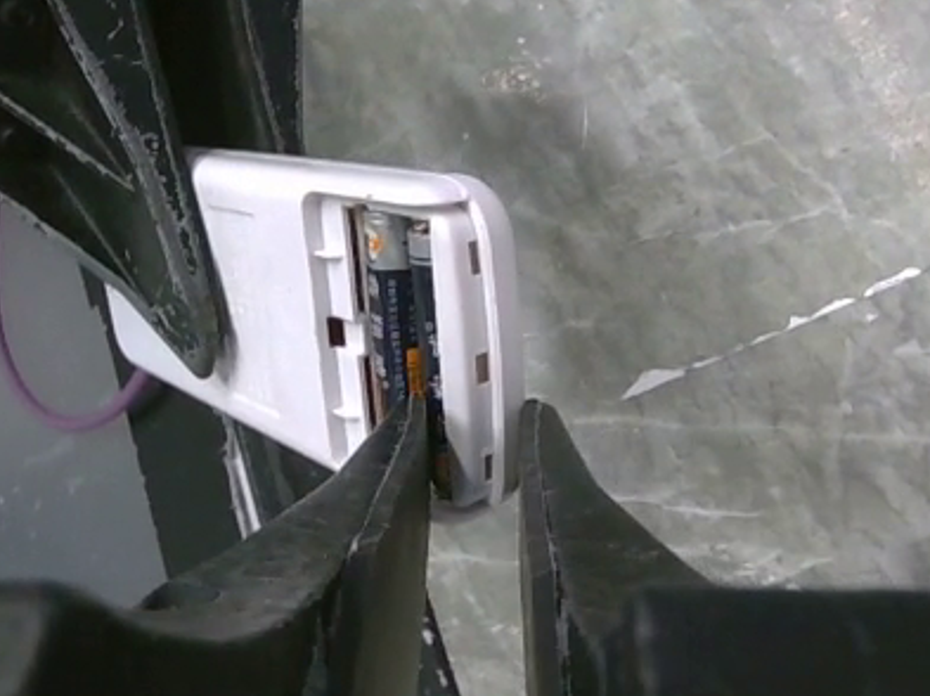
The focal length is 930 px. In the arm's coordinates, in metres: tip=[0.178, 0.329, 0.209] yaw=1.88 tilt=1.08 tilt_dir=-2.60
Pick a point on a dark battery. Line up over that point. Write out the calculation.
Dark battery: pixel (422, 254)
Spot straight below the gripper: (476, 425)
Gap right in the image ≈ -0.002 m
Gap up in the image ≈ 0.025 m
Image right, in the arm's axes = (cos(yaw), sin(yaw)) = (cos(1.88), sin(1.88)) = (-0.304, 0.953)
Image up, in the arm's axes = (-sin(yaw), cos(yaw)) = (-0.953, -0.304)
Move = gap right × image right + gap up × image up = -0.002 × (-0.304, 0.953) + 0.025 × (-0.953, -0.304) = (-0.023, -0.010) m
New position = tip + move = (0.178, 0.329) + (-0.023, -0.010) = (0.155, 0.319) m
Distance to move = √((-0.023)² + (-0.010)²) = 0.025 m
Already lined up (within 0.02 m)? 0.025 ≥ 0.02, so no
